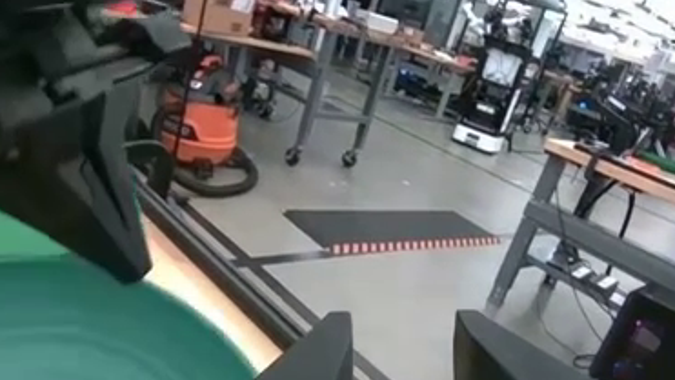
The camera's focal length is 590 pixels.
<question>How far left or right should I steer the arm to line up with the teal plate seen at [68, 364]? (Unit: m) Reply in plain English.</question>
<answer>Something like 0.125 m to the left.</answer>
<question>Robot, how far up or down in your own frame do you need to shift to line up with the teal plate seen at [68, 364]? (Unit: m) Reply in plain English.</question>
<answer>Approximately 0.081 m down.</answer>
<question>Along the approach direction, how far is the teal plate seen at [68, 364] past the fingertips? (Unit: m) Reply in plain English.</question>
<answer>0.113 m more.</answer>
